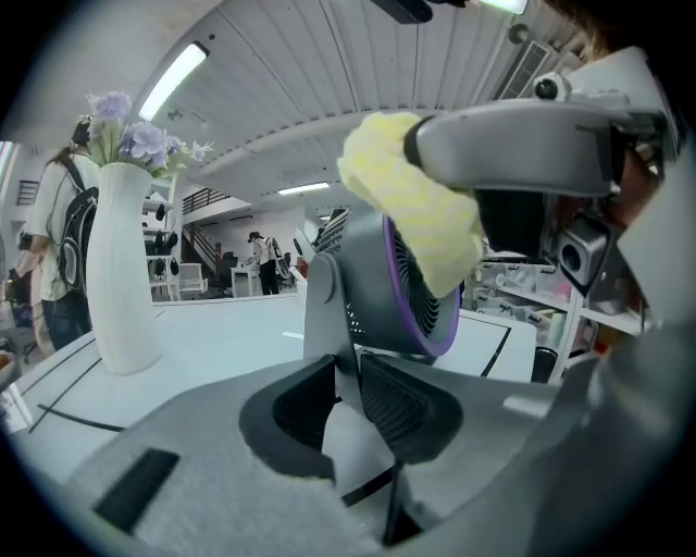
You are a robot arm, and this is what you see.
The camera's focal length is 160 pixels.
Depth-wise, of the spot at pixel (x=249, y=309) and the spot at pixel (x=434, y=350), the nearer is the spot at pixel (x=434, y=350).
The range from the camera to the spot at pixel (x=307, y=160) is 289 cm.
From the spot at pixel (x=307, y=160) to the spot at pixel (x=244, y=239) it is 319 cm.
Between the spot at pixel (x=384, y=268) and the spot at pixel (x=271, y=152), the more distant from the lens is the spot at pixel (x=271, y=152).
Looking through the camera, the spot at pixel (x=298, y=306) is about 43 cm away.
The distance from the camera to the spot at pixel (x=244, y=239) comes out to 456 cm.
